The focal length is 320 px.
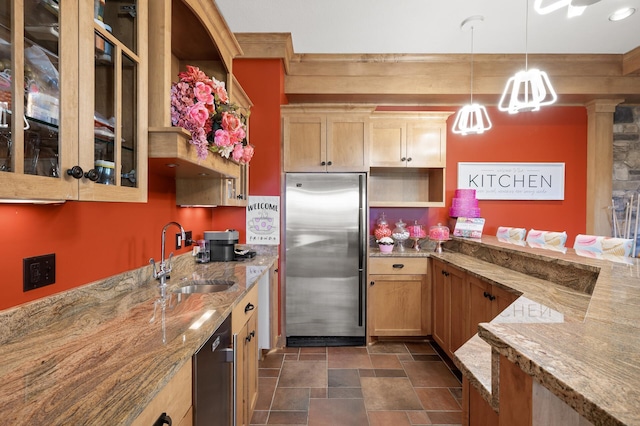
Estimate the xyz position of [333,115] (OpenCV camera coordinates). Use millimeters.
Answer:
(141, -1019, 3363)

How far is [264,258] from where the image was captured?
292 centimetres

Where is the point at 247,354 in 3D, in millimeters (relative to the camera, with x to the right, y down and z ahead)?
(-429, 837, 1905)

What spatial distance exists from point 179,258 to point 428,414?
2.06 m

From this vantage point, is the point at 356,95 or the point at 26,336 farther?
the point at 356,95

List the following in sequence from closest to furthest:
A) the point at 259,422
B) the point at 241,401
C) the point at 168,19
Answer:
1. the point at 168,19
2. the point at 241,401
3. the point at 259,422

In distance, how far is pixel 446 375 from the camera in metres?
2.73

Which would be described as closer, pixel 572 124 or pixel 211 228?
pixel 211 228

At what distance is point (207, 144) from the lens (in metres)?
1.74

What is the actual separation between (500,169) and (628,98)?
5.43ft

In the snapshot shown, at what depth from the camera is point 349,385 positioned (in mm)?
2553

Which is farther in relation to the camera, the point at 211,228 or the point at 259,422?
the point at 211,228

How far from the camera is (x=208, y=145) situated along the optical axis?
5.93ft

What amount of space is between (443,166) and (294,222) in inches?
70.3

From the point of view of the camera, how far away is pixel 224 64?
2152 millimetres

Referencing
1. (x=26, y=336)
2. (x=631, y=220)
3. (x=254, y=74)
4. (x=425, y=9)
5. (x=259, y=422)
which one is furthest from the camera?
(x=631, y=220)

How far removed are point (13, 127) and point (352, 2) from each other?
8.82 ft

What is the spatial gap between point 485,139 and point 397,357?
2946 millimetres

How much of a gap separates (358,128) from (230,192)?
4.96 feet

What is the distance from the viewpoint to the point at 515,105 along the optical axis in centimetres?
240

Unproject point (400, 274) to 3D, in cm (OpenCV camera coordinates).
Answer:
(85, 65, 338)

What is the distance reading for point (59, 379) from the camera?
2.74 ft

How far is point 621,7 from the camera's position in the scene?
9.12 feet
